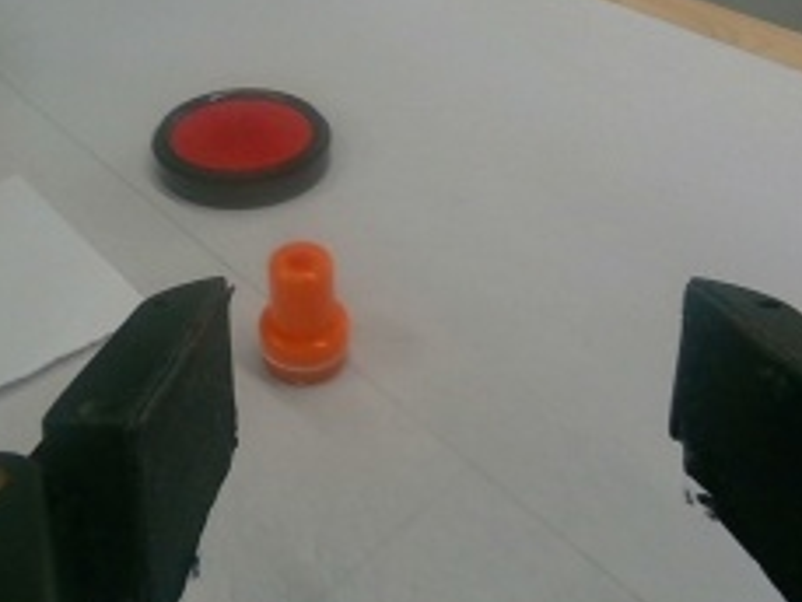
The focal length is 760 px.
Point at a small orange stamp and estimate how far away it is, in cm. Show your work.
Position in the image: (302, 313)
Edges: (304, 243), (304, 383)
Size in pixels = 383 − 243 = 140 px
Real size ≈ 4.0 cm
Depth = focal length × real size / size in pixels = 760 × 4.0 / 140 = 21.7 cm
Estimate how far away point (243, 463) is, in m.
0.201
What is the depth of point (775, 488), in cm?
7.9
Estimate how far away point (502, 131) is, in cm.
33.0
